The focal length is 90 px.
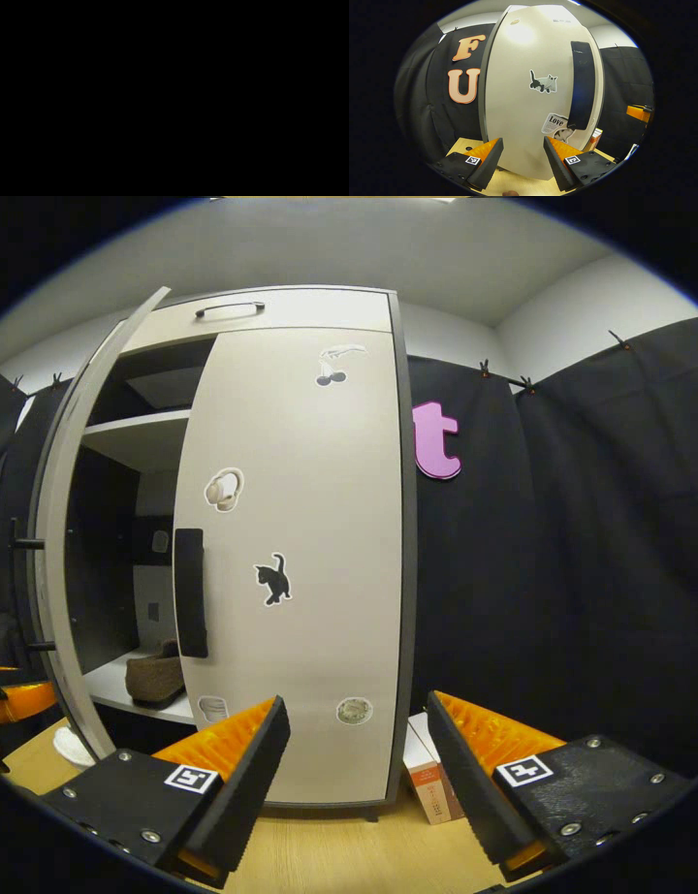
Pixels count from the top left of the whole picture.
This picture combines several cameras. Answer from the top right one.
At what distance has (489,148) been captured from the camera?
0.327ft

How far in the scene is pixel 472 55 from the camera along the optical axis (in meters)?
0.504

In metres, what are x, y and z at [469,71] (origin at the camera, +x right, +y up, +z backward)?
(-0.391, 0.234, -0.520)

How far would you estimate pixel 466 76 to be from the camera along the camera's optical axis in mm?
523

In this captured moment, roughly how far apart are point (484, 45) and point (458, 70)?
29.9cm

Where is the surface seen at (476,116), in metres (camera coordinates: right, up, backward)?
(-0.352, -0.140, -0.571)

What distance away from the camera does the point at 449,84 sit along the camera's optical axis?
1.559ft

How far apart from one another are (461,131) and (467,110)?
9.78 inches

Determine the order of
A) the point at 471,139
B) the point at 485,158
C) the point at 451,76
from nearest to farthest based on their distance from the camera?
the point at 485,158 → the point at 451,76 → the point at 471,139

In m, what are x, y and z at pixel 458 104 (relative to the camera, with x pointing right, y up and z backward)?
(-0.483, -0.038, -0.521)

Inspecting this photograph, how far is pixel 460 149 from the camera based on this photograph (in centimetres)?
40.8

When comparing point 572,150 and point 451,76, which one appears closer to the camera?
point 572,150

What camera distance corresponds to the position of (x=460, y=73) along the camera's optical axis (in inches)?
19.50

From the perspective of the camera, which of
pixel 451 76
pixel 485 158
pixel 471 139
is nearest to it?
pixel 485 158

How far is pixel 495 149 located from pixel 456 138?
0.787 metres

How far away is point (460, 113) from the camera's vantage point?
529mm

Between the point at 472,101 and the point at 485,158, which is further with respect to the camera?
the point at 472,101

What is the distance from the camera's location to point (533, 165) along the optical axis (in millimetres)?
296

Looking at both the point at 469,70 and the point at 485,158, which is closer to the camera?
the point at 485,158

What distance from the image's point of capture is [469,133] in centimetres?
57.5

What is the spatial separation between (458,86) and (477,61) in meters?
0.255

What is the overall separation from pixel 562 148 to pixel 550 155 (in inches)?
0.77
